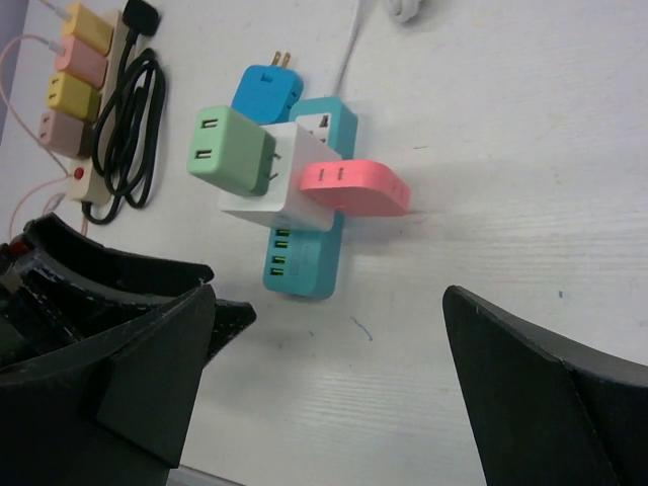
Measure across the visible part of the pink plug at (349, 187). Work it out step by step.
True size ~ 6.9 cm
Edges: (299, 187), (409, 187)
Size in the image = 409 - 299 = 110 px
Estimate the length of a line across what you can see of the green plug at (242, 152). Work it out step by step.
True size ~ 4.7 cm
Edges: (192, 141), (272, 160)
Size in the image = sqrt((272 - 192)**2 + (160 - 141)**2) = 82 px
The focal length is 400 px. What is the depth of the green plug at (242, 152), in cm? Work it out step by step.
Distance = focal length * true size / size in the image = 400 * 4.7 / 82 = 22.9 cm
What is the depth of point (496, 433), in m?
0.103
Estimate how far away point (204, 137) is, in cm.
21.7
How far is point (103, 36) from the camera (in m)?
0.468
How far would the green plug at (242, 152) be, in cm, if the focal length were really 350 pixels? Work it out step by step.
Distance = focal length * true size / size in the image = 350 * 4.7 / 82 = 20.1 cm
